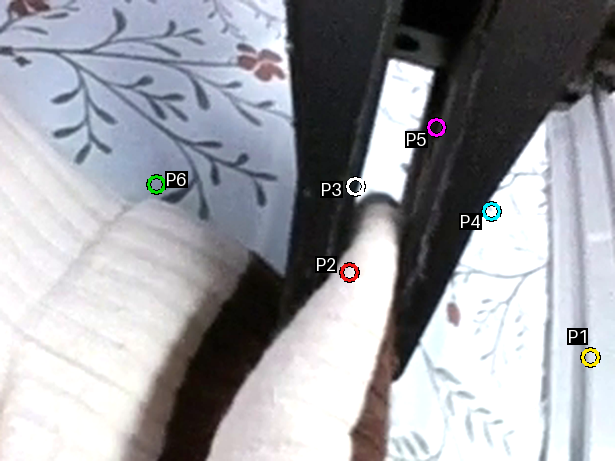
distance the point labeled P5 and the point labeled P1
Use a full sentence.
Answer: The vector from the point labeled P5 to the point labeled P1 has a length of 14.1 centimeters.
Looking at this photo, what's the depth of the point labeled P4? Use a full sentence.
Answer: The point labeled P4 is at a depth of 22.8 centimeters.
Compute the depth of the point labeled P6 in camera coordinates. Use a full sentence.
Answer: The distance between the lens and the point labeled P6 is 15.2 centimeters.
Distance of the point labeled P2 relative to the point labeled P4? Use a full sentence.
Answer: The distance of the point labeled P4 from the point labeled P2 is about 13.9 centimeters.
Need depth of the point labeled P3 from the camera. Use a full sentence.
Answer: The distance from the camera to the point labeled P3 is 10.8 centimeters.
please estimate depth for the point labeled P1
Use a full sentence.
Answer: The camera sees the point labeled P1 at a depth of 21.2 centimeters.
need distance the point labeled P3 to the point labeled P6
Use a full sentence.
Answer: The distance from the point labeled P3 to the point labeled P6 is 6.1 centimeters.
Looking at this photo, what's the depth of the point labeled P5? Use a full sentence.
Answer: Seen from the camera, the point labeled P5 lies at a depth of 10.8 centimeters.
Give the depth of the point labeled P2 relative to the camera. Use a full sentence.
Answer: Seen from the camera, the point labeled P2 lies at a depth of 10.3 centimeters.
